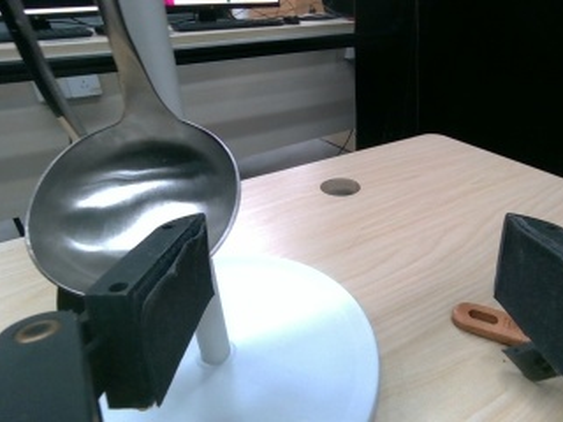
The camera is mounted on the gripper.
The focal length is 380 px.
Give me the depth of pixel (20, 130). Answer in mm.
The depth is 1190 mm.
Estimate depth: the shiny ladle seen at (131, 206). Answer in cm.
Close to 14.5 cm.
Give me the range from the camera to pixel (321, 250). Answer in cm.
About 35.9 cm from the camera.
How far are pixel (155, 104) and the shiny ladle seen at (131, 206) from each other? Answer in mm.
Close to 39 mm.
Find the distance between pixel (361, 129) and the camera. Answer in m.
It's about 1.414 m away.
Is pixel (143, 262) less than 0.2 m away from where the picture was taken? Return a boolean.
true
